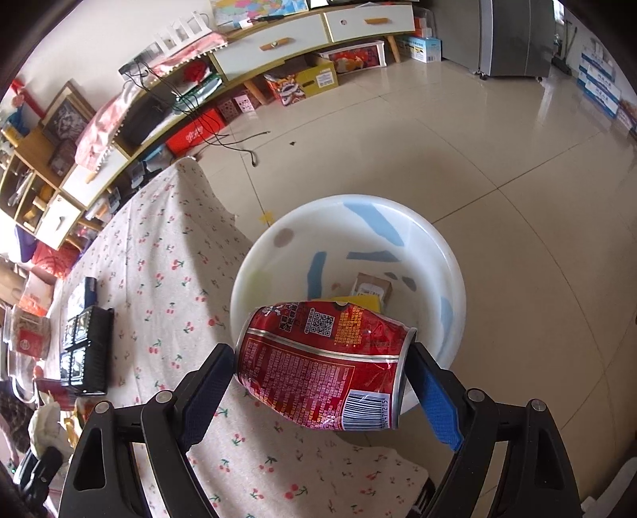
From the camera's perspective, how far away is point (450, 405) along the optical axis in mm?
65

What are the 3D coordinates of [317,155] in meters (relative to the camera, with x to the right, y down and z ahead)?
(-0.007, -0.381, 0.677)

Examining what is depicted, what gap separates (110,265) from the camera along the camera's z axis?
10.30 inches

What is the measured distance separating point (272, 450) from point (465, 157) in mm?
781

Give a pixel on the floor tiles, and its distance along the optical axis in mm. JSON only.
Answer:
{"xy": [458, 132], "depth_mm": 599}

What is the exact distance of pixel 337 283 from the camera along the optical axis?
344 mm

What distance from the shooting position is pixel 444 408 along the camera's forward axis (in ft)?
0.23

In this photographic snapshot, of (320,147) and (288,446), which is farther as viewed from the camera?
(320,147)

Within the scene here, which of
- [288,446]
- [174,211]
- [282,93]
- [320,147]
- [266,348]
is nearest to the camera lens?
[266,348]

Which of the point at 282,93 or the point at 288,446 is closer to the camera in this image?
the point at 288,446

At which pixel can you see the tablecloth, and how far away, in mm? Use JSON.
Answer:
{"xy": [187, 223], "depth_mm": 251}

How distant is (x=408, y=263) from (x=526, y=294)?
1.293ft

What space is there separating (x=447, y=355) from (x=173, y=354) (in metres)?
0.22

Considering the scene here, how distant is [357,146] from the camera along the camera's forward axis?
0.65m

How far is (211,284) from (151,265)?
93 mm

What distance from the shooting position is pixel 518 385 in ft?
1.12

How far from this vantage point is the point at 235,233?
0.41 m

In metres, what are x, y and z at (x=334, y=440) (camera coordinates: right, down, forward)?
(0.019, 0.214, 0.280)

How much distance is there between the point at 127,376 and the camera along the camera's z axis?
0.615 feet
